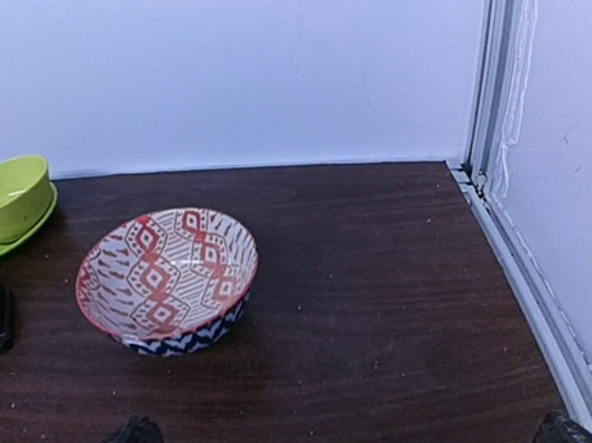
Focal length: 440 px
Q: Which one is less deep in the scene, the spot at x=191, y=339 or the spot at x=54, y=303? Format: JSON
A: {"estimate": "spot at x=191, y=339"}
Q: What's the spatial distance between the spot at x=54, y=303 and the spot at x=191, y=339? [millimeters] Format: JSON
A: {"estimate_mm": 161}
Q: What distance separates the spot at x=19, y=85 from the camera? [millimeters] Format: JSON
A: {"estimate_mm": 436}
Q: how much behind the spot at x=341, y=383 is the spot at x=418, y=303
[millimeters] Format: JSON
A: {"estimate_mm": 47}
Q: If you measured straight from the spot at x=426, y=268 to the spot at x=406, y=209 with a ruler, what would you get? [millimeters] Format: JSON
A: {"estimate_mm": 80}
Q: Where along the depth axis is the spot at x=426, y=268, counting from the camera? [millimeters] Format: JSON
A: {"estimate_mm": 327}
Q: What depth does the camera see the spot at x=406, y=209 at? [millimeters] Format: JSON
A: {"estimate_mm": 391}
